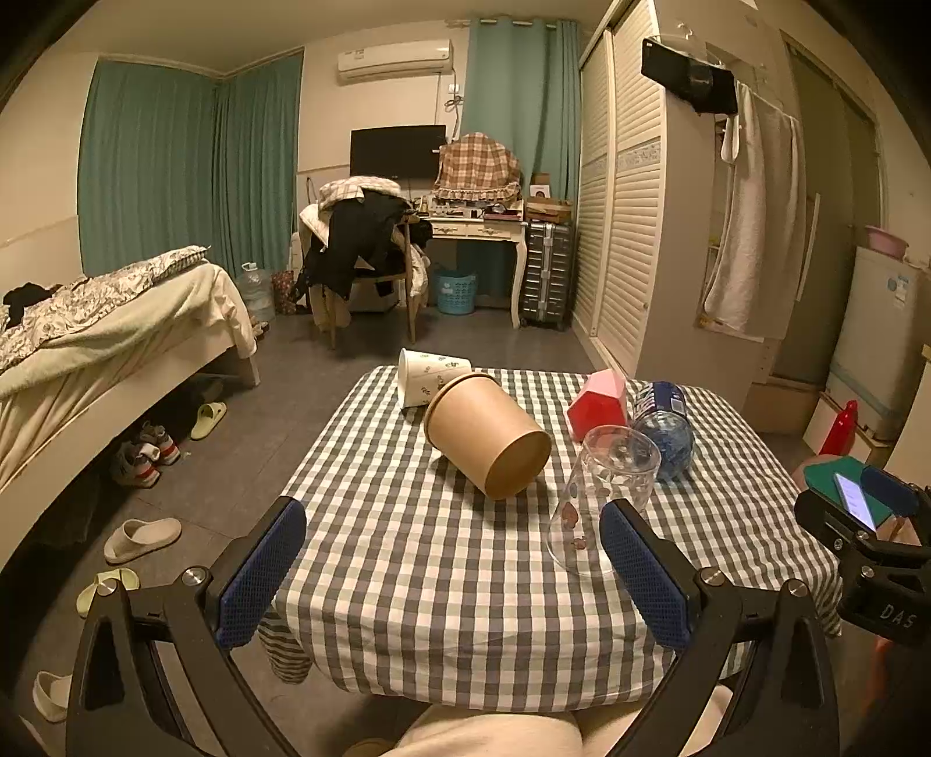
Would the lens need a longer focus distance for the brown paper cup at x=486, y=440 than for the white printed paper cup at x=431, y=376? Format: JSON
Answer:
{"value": "no"}
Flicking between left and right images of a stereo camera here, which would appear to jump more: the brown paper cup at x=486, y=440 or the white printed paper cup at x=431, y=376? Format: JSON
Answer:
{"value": "the brown paper cup"}
